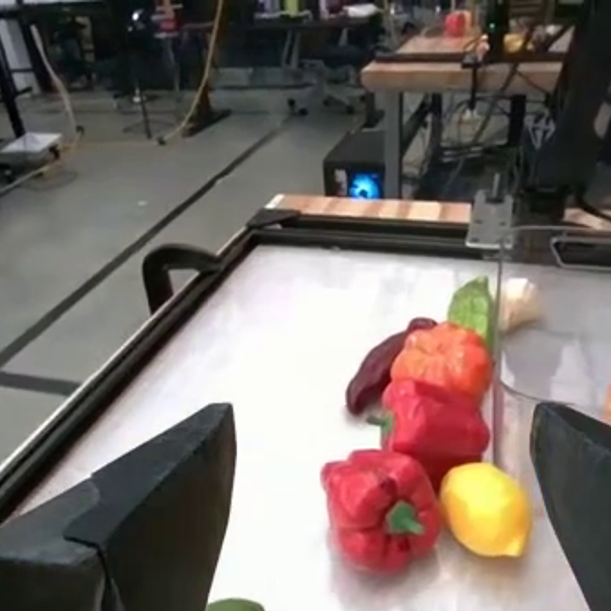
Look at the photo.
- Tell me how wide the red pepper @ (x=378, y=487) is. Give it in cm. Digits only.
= 6.4
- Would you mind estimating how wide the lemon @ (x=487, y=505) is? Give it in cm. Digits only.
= 5.2
